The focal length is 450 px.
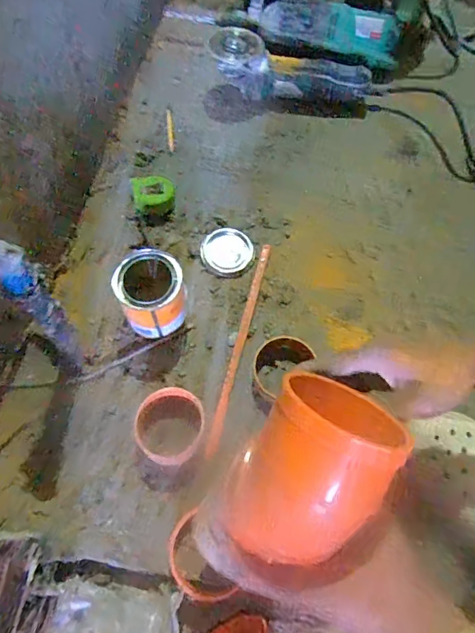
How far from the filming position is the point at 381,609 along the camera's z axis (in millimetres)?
308

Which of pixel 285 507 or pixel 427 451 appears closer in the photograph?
pixel 285 507

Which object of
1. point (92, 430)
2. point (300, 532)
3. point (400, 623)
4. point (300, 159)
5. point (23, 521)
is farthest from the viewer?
point (300, 159)

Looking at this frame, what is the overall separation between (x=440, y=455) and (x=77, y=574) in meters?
0.434

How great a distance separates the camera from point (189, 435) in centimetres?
55.3

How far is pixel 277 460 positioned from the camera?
381 mm

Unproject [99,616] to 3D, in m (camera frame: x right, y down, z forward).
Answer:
(-0.151, 0.326, 0.520)

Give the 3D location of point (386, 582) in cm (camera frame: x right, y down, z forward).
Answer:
(9.9, 17.6, 31.7)

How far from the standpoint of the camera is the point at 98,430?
57.8 cm

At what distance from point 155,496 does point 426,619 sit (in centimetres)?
33.2

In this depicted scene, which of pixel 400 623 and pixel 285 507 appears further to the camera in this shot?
pixel 285 507

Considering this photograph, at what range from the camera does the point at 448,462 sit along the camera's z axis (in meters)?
0.526

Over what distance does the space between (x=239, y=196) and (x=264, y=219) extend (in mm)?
53

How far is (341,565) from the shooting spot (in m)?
0.325

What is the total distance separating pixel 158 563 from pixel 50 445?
0.617 ft

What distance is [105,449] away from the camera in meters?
0.567

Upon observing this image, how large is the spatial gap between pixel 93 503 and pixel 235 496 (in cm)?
24.9

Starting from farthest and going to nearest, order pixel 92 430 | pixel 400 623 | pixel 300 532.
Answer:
pixel 92 430 → pixel 300 532 → pixel 400 623

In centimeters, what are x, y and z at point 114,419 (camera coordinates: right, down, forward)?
(-15.7, 12.8, 58.4)

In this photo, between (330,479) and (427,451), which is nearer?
(330,479)

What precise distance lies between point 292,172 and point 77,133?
305mm

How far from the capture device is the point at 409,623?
30.4 centimetres

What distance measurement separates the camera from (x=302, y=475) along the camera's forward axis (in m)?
0.371
